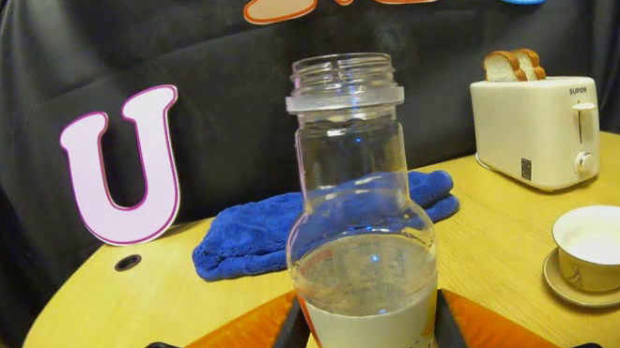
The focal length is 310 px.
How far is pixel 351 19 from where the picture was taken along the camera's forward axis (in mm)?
417

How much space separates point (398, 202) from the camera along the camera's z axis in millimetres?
95

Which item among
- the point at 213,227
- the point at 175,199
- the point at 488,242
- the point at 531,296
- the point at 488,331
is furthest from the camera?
the point at 175,199

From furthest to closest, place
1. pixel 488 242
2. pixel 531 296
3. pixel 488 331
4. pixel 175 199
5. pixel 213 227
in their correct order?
pixel 175 199 → pixel 213 227 → pixel 488 242 → pixel 531 296 → pixel 488 331

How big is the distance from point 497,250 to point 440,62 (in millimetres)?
380

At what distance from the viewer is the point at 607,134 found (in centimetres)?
41.2

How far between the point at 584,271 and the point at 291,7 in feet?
1.664

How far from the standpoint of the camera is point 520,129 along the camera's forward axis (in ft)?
0.981

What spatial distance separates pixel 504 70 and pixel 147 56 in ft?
1.829

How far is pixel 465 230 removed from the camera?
0.274m

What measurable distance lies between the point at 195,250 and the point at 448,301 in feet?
0.960

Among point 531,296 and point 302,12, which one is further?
point 302,12

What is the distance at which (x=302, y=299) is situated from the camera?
0.106 m

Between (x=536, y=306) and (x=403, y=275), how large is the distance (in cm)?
15.0

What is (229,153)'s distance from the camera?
49.0 cm

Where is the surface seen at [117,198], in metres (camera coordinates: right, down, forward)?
(-0.367, 0.052, 0.481)

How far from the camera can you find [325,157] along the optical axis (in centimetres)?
9.3

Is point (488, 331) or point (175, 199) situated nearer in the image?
point (488, 331)

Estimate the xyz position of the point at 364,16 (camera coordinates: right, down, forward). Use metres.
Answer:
(0.075, -0.288, 0.416)

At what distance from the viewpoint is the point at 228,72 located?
44.2 centimetres

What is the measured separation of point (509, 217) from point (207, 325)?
333 millimetres

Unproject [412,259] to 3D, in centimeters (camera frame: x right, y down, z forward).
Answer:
(3.3, 3.3, 9.2)

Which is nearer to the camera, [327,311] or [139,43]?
[327,311]
